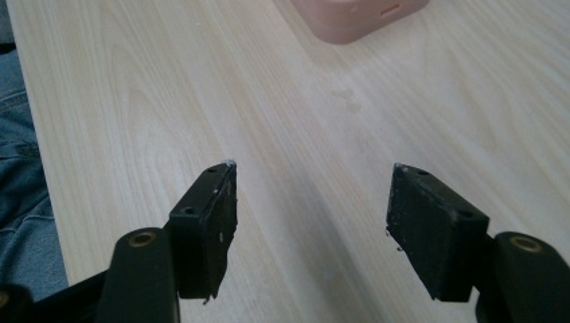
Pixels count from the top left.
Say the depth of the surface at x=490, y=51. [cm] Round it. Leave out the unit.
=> 17
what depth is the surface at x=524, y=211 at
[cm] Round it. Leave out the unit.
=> 14
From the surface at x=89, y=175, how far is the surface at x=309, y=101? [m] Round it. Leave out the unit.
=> 0.14
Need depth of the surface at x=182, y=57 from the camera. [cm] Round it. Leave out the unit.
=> 20
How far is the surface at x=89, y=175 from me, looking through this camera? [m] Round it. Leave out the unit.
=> 0.18
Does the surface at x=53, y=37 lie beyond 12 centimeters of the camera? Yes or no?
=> Yes
